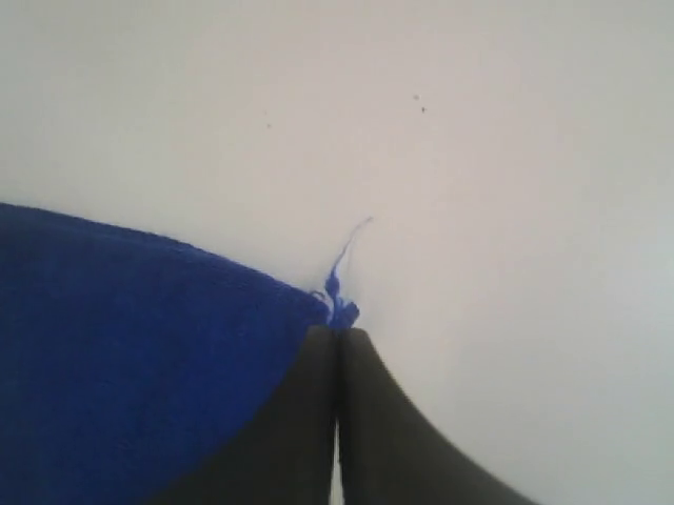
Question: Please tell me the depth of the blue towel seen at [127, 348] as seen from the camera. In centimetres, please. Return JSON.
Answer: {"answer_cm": 18}

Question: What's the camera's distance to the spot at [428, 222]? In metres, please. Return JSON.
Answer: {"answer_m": 0.19}

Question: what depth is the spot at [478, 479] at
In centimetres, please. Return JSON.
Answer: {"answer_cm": 6}

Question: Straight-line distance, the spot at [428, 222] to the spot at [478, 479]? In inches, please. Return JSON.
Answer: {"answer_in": 5}

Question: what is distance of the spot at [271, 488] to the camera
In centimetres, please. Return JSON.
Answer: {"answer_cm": 6}

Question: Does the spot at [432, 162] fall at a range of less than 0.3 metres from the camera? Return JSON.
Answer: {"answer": true}

